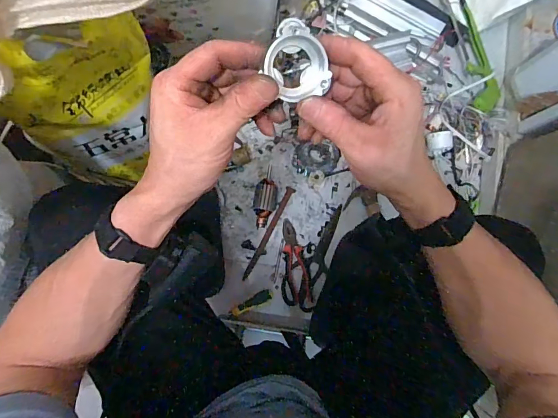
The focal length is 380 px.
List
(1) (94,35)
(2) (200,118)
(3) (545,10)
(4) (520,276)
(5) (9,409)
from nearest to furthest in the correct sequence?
(2) (200,118) → (5) (9,409) → (4) (520,276) → (1) (94,35) → (3) (545,10)

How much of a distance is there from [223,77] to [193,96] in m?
0.033

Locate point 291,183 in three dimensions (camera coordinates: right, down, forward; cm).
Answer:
(3.0, -6.2, 92.1)

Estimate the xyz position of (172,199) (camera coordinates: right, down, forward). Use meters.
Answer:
(-0.083, -0.008, 0.296)

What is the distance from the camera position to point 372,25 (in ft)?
3.015

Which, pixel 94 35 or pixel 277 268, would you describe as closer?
pixel 94 35

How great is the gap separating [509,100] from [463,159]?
16.8cm

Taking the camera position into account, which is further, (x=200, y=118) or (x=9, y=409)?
(x=9, y=409)

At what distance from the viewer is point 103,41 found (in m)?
0.471

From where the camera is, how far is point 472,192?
925mm

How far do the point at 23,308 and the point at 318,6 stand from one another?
0.883m

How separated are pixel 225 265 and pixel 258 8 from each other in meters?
0.571

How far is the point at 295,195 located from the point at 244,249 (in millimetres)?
181

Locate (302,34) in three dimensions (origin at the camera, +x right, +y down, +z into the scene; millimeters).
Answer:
(15, -118, 254)

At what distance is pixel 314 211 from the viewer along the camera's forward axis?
3.021 feet

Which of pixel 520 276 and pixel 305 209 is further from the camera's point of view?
pixel 305 209

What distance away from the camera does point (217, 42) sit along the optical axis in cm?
25.9

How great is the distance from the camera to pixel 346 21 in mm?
926

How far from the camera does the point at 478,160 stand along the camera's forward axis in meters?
0.919

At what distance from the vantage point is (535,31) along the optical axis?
0.902 metres

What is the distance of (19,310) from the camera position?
0.340 metres

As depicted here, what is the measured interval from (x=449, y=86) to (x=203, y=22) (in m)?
0.619

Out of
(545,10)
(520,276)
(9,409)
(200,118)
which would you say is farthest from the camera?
(545,10)
